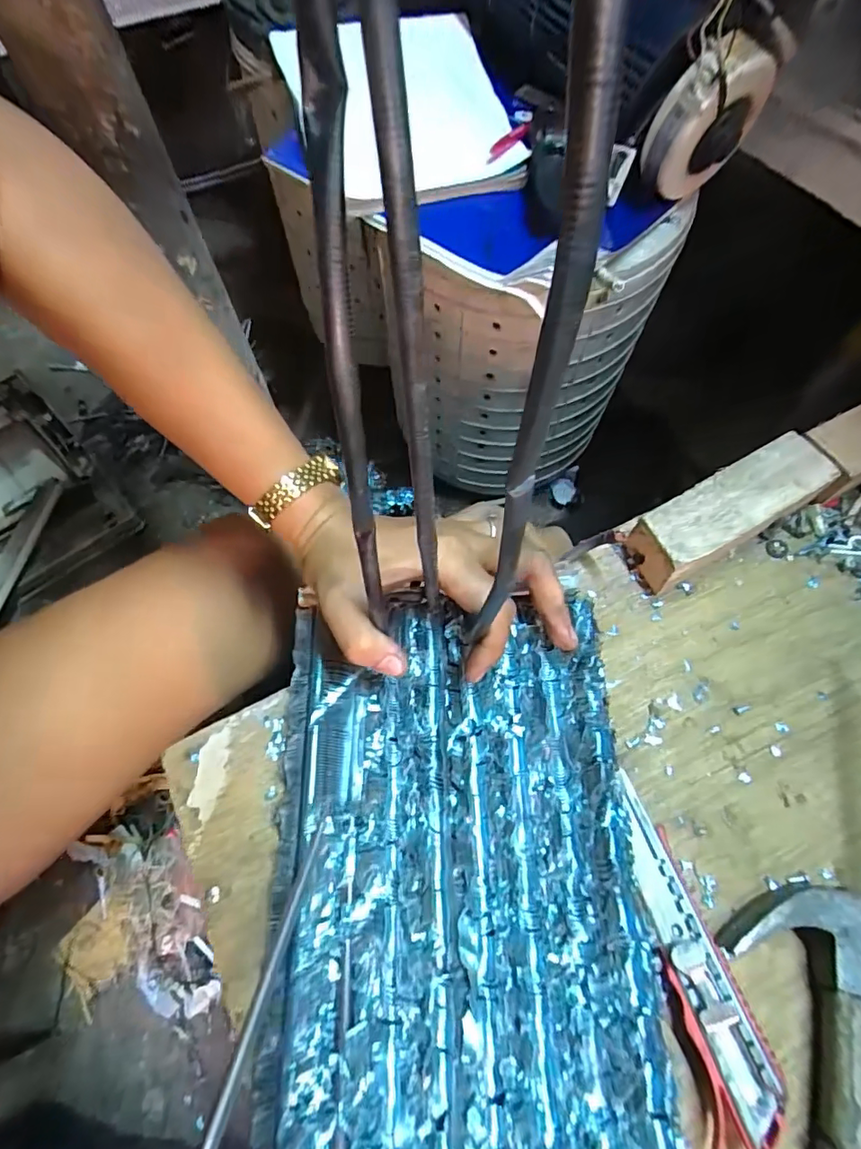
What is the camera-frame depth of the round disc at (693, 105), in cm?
37.6
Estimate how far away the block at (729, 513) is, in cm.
31.5
